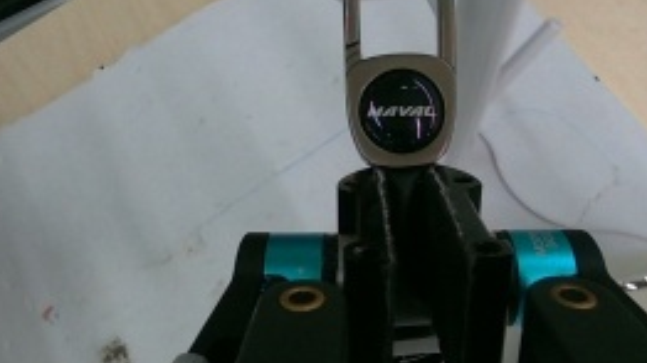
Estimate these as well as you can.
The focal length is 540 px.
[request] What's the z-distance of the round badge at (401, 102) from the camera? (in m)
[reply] 0.122
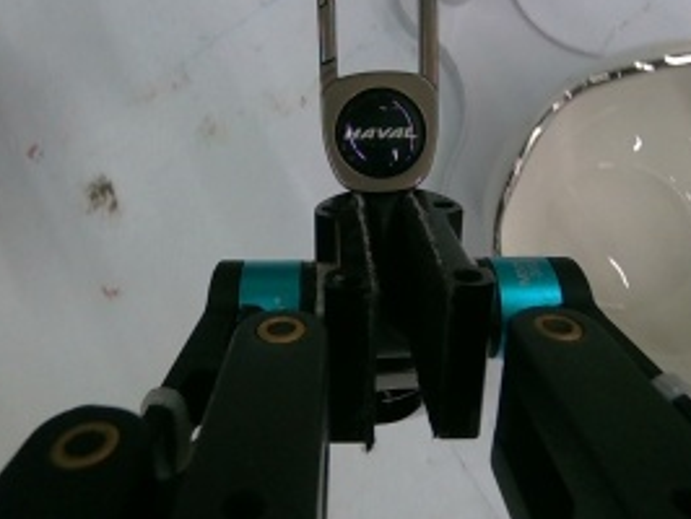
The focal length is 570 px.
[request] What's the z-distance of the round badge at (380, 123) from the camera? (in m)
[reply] 0.123
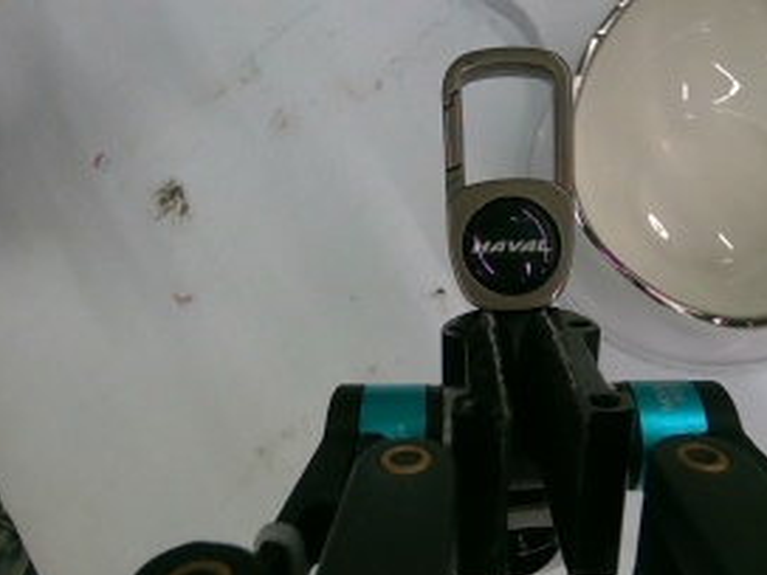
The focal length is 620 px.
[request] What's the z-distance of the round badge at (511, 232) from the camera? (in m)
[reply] 0.121
